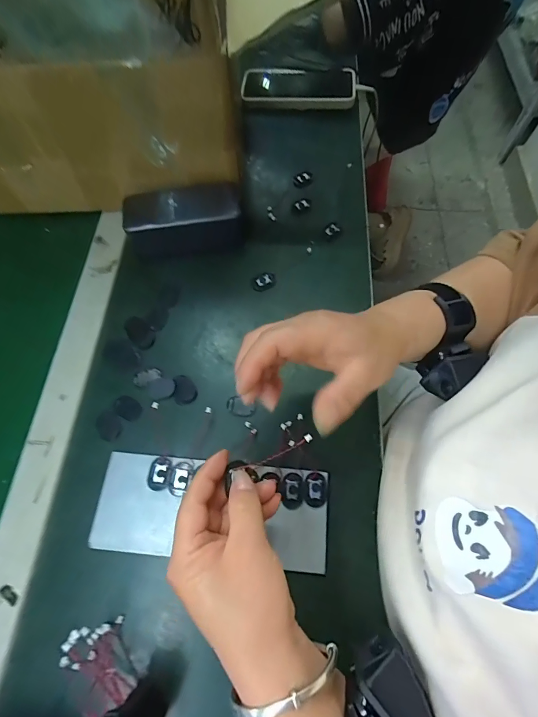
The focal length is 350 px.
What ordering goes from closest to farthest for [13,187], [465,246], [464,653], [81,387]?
[464,653], [81,387], [13,187], [465,246]

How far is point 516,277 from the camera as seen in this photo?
0.996ft

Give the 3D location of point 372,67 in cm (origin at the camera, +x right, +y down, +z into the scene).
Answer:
(19.0, -53.3, 64.6)

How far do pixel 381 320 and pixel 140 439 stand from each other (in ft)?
0.798

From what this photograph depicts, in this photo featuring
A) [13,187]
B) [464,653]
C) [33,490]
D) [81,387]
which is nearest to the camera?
[464,653]

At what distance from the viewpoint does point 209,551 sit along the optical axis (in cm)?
21.0

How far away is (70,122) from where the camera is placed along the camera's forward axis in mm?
350

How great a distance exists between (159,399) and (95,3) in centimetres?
31.6

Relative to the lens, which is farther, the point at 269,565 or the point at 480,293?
the point at 480,293

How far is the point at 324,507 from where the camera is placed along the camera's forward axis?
0.999ft

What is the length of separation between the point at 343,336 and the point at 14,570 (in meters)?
0.329

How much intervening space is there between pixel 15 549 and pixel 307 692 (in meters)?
0.262

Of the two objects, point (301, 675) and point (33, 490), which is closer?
point (301, 675)

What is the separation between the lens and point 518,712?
0.504ft

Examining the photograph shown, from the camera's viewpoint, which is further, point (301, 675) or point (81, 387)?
point (81, 387)

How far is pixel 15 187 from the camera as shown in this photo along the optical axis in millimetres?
410

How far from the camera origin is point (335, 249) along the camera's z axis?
0.428 meters

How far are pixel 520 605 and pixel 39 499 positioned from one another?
1.164 ft

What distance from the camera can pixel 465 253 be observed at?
53.97 inches

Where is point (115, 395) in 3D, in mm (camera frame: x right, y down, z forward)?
(-153, 37, 352)

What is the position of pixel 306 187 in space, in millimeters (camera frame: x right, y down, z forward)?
(49, -226, 465)

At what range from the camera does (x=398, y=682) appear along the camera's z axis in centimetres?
19.2

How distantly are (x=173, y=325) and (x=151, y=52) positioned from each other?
23.8cm
